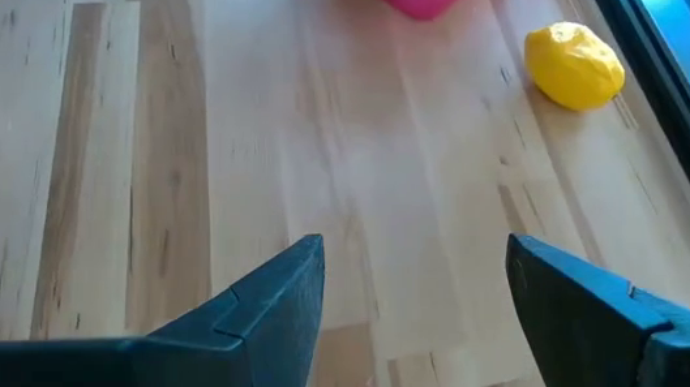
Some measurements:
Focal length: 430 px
Is the lemon at [574, 67] sitting left or right of the fingertips? Right
According to the camera on the gripper, do we move up or down to point at the lemon at [574, 67]? Up
Forward gap along the gripper's pointing direction between gripper tips and the lemon at [574, 67]? 18.4 cm
